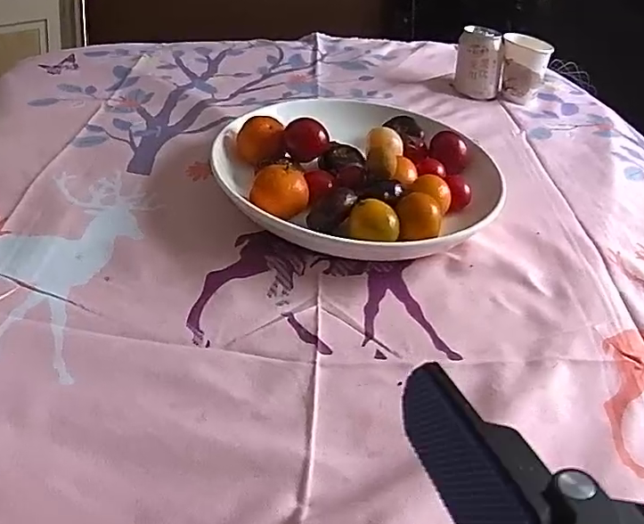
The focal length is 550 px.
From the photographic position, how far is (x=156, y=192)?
0.457 meters

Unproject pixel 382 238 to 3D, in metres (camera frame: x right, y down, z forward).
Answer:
(0.043, -0.016, 0.387)

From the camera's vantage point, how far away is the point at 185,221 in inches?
16.87

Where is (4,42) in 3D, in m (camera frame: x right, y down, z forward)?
(-0.799, -0.572, 1.157)

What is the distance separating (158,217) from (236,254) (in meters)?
0.079

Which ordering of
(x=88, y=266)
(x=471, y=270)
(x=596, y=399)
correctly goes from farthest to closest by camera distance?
(x=471, y=270) → (x=88, y=266) → (x=596, y=399)

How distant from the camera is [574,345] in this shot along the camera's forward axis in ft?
1.155

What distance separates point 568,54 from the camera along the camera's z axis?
1.411 m

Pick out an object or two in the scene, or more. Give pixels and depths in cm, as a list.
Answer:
- white oval bowl [240, 202]: 39.4 cm

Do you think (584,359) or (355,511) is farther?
(584,359)

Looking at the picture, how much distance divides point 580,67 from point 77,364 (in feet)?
5.232

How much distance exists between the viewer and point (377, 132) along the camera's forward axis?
48.4 centimetres

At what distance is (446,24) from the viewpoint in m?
1.330

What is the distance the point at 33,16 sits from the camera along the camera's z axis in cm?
115.2

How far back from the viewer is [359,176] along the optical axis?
0.432m

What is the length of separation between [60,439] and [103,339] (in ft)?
0.260

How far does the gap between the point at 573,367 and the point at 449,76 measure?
1.806ft

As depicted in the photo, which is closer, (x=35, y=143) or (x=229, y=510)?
(x=229, y=510)
